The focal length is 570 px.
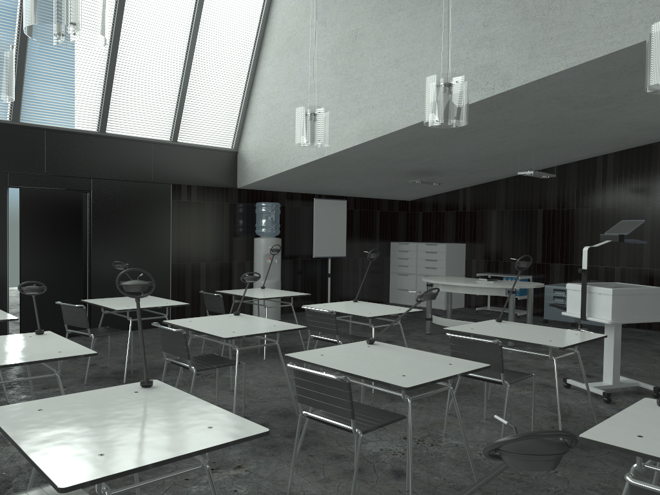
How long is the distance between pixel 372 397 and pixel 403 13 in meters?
4.14

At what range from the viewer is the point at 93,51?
6.86 metres

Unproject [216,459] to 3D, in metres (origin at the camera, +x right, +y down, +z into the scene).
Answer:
(-0.67, 1.26, 3.39)

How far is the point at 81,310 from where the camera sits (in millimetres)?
4943

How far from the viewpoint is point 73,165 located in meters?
6.99

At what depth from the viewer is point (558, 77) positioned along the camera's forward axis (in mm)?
5079

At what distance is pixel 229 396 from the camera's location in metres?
4.65

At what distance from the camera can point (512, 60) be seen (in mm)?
5282

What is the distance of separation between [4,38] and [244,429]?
19.9 ft

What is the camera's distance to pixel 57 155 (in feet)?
22.5

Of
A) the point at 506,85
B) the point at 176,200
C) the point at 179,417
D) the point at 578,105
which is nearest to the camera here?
the point at 179,417

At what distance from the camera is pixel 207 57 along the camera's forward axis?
25.6 feet

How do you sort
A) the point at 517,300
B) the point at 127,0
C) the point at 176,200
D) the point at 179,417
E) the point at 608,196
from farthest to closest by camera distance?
the point at 517,300
the point at 608,196
the point at 176,200
the point at 127,0
the point at 179,417

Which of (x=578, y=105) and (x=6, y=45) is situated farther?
(x=578, y=105)

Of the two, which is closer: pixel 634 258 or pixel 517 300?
pixel 634 258

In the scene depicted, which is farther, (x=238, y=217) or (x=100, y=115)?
(x=238, y=217)

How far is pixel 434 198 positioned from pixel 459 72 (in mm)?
5266

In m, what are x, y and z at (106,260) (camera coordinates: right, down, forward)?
(-2.86, 0.17, 7.31)

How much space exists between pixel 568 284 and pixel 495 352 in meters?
1.79

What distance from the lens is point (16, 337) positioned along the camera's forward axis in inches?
143

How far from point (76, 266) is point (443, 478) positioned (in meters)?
5.52

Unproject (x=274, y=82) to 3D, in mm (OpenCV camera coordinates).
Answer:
(-775, -2299, 7950)

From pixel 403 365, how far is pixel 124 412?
1.43 meters
